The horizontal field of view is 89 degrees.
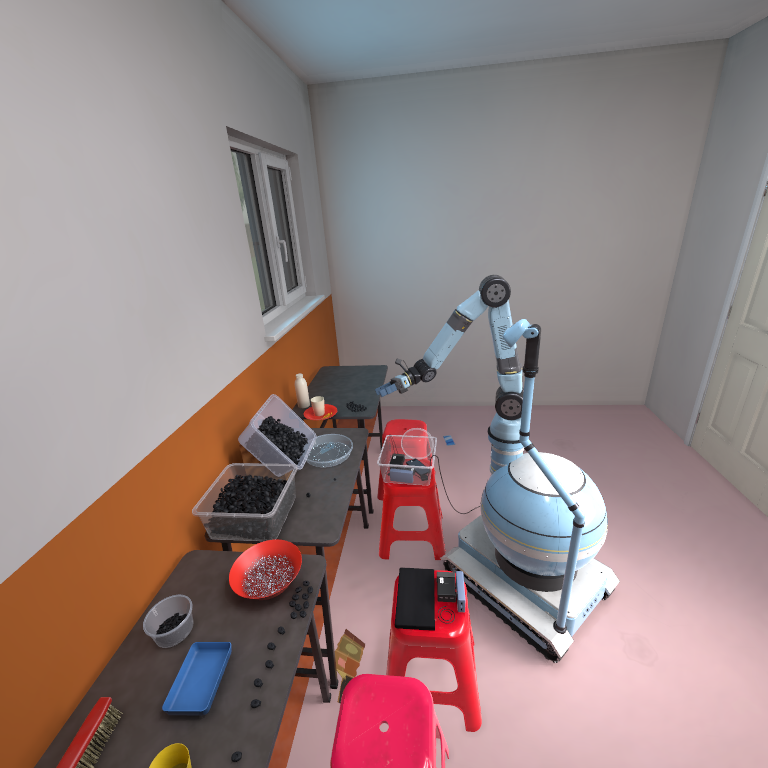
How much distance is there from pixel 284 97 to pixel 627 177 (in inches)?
98.99

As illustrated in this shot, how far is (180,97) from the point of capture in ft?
4.71

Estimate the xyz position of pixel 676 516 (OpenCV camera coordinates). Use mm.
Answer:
(1780, 806, 2387)

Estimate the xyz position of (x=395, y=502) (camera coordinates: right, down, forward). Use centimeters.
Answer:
(6.2, 63.9, 211.7)

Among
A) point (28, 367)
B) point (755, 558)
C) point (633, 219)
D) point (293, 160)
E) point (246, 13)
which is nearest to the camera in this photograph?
point (28, 367)

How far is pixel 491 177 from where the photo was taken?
304.4cm

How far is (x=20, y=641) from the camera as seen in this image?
859mm

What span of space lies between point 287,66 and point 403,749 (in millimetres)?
3441

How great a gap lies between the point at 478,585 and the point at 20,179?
219.4 cm

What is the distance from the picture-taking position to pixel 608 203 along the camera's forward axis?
3031 millimetres

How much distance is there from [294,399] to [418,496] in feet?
3.40

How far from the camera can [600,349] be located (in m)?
3.50

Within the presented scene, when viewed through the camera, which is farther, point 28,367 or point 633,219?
point 633,219

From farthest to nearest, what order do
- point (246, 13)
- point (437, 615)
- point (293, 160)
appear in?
point (293, 160) → point (246, 13) → point (437, 615)

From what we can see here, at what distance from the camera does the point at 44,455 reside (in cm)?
91.7

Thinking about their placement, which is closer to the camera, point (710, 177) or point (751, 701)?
point (751, 701)

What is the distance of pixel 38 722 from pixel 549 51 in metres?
3.91

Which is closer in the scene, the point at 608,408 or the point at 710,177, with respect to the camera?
the point at 710,177

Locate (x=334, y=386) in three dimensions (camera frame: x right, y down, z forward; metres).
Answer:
(-0.333, 0.017, 2.640)

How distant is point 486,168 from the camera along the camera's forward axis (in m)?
3.02

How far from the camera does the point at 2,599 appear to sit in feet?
2.70

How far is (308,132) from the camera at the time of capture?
9.661 ft

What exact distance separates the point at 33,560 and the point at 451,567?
5.840 feet
